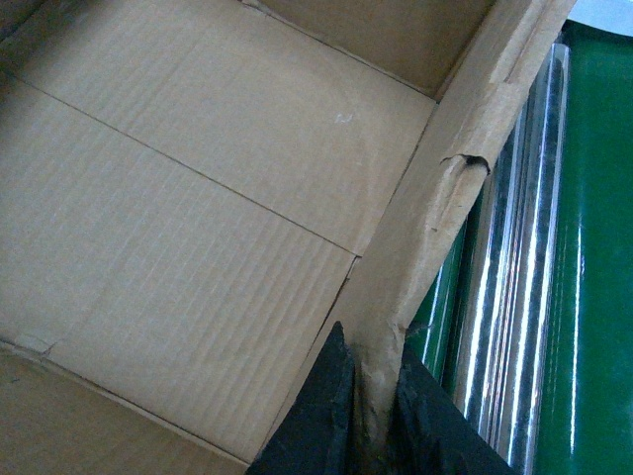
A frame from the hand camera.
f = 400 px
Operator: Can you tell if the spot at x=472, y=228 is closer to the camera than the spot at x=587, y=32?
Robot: yes
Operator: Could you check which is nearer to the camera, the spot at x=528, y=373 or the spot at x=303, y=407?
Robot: the spot at x=303, y=407
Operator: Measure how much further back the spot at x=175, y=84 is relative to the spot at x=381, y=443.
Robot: 9 in
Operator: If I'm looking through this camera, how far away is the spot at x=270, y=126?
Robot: 12 in
